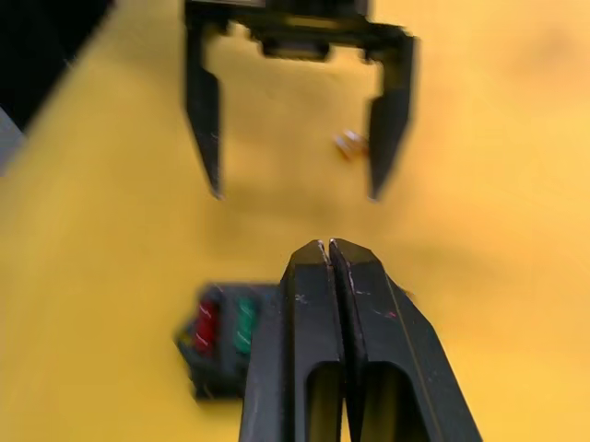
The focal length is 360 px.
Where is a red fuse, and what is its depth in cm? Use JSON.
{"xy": [206, 329], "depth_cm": 14.1}
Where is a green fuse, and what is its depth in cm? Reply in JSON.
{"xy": [246, 308], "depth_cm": 14.3}
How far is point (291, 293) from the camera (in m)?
0.070
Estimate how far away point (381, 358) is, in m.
0.059
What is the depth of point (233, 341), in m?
0.138
